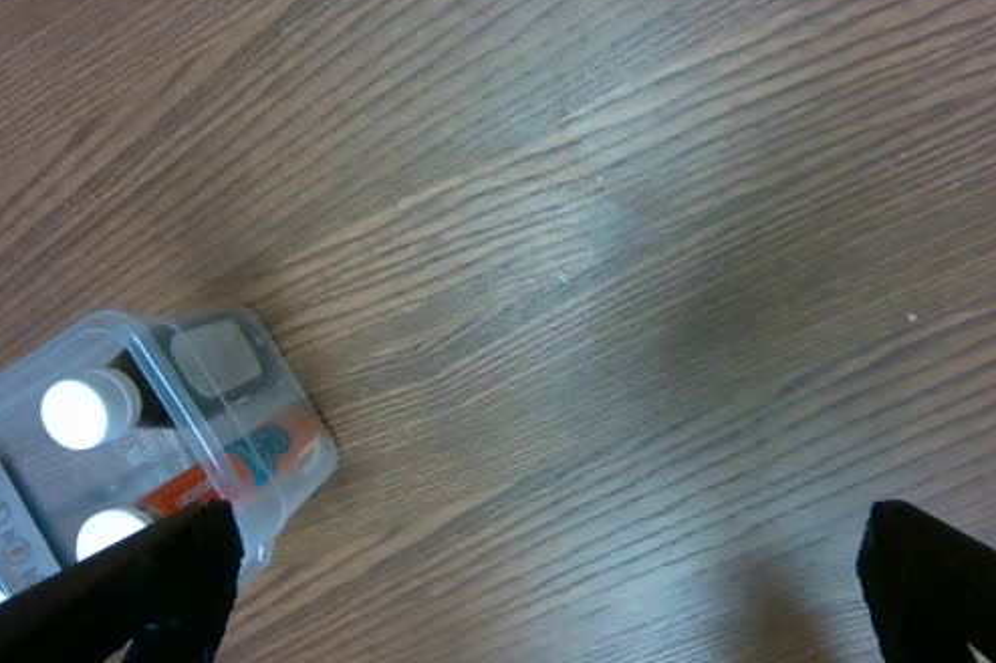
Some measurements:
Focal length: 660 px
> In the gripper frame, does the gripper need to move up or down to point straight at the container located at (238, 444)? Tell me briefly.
Move the gripper down.
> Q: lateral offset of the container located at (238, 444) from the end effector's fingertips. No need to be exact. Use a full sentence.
Compared with the fingertips, the container located at (238, 444) sits off to the side by 14 centimetres left.
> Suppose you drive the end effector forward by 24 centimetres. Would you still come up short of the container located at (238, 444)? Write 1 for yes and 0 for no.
0
